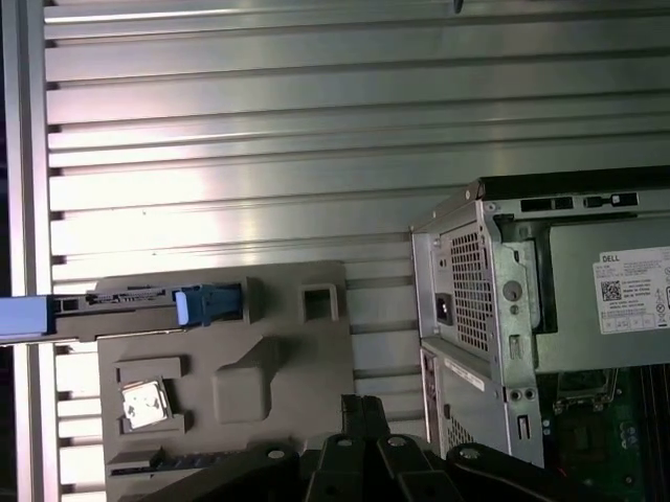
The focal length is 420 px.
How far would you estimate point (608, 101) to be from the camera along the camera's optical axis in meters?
0.384

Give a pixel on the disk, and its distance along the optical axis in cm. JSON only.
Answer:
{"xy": [137, 303], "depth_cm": 21.1}

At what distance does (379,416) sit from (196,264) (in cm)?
27.0

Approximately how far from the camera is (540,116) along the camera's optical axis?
1.252ft

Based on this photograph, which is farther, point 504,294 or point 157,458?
point 157,458

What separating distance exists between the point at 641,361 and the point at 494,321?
8.6 centimetres

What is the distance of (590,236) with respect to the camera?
0.214m

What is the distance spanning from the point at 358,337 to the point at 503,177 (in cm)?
20.6

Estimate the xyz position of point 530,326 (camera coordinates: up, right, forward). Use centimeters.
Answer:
(-3.4, 9.3, 19.7)

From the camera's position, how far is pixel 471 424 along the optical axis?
0.243m

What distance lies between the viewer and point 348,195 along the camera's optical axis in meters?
0.373

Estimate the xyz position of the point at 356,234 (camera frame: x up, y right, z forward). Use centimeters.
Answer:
(1.9, 1.9, 37.1)

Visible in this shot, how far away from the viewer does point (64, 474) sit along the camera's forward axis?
1.158ft

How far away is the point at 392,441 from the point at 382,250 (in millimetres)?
265

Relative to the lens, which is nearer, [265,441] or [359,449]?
[359,449]

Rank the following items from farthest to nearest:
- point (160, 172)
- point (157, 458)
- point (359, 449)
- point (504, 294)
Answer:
point (160, 172) → point (157, 458) → point (504, 294) → point (359, 449)

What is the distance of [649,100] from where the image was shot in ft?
1.265

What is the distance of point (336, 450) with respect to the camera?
107 mm

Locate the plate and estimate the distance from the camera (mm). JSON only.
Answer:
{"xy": [284, 366], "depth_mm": 357}
